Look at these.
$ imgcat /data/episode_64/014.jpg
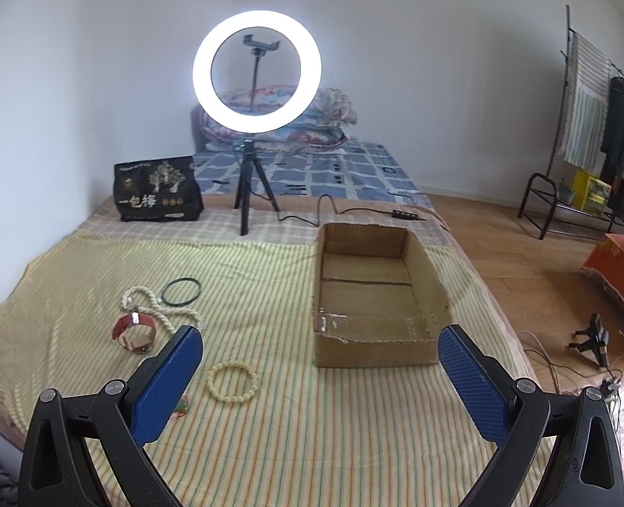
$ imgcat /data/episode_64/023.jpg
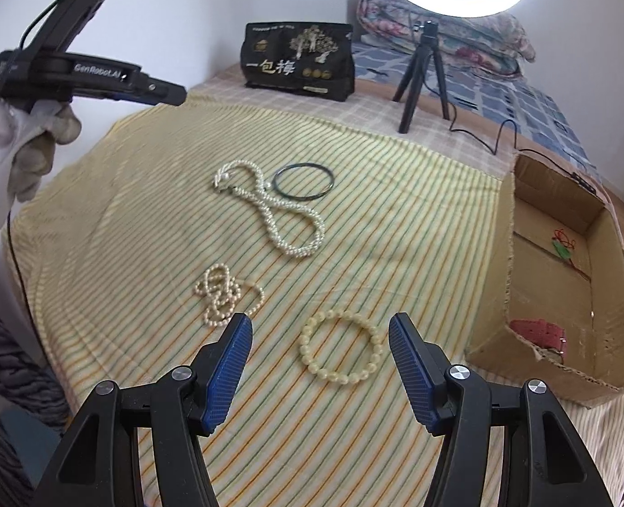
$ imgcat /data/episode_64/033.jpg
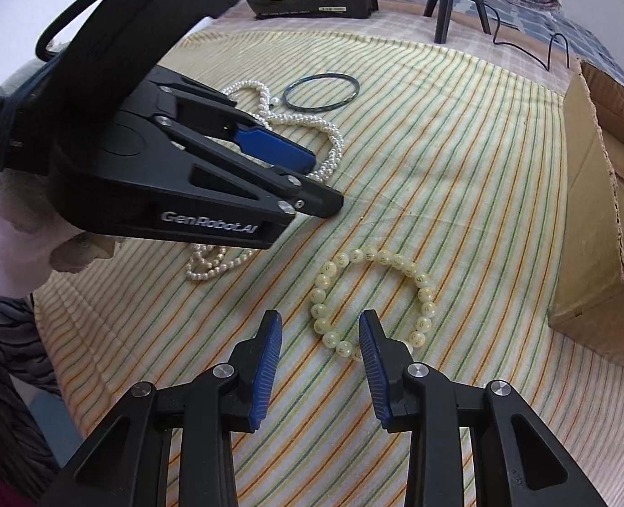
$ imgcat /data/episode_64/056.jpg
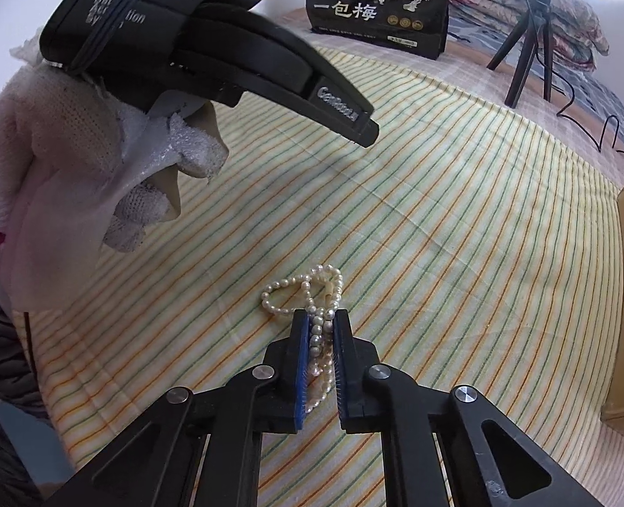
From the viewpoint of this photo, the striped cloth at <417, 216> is 162 mm away.
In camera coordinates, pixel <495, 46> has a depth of 457 mm.
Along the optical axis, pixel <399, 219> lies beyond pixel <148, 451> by 113 mm.
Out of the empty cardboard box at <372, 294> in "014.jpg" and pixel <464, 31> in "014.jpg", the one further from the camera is pixel <464, 31> in "014.jpg".
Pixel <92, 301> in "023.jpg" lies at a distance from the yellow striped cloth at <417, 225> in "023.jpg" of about 340 mm.
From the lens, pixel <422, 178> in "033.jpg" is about 160 mm away.
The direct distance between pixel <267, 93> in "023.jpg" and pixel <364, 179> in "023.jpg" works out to 325 mm.
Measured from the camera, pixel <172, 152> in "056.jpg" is 88 mm away.
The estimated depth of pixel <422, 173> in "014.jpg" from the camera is 1772 mm.
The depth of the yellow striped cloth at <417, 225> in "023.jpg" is 269 mm.
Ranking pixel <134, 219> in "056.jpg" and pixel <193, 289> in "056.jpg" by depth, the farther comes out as pixel <193, 289> in "056.jpg".
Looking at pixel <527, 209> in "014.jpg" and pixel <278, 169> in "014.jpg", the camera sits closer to pixel <278, 169> in "014.jpg".
